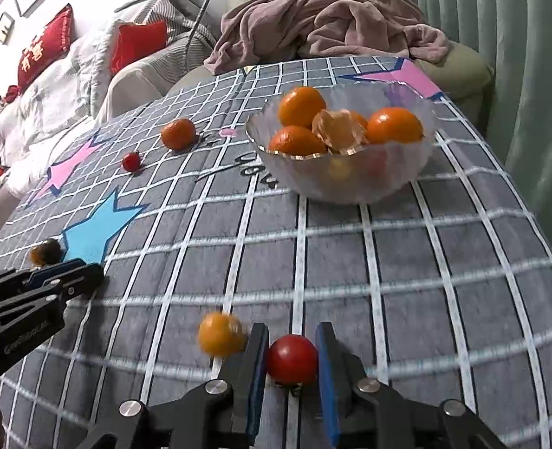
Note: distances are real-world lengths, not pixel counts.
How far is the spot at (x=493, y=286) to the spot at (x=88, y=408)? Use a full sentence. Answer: Taking depth into account, the spot at (x=493, y=286) and the spot at (x=88, y=408) are 24.2 cm apart.
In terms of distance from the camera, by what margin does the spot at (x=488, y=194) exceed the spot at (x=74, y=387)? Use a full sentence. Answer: Relative to the camera, the spot at (x=488, y=194) is deeper than the spot at (x=74, y=387) by 2.6 cm.
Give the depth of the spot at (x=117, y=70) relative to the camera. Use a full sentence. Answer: The distance from the camera to the spot at (x=117, y=70) is 92.9 cm.
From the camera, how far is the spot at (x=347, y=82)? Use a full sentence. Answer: The picture puts the spot at (x=347, y=82) at a depth of 34.6 cm.
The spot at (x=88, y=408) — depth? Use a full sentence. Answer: The depth of the spot at (x=88, y=408) is 11.8 cm.
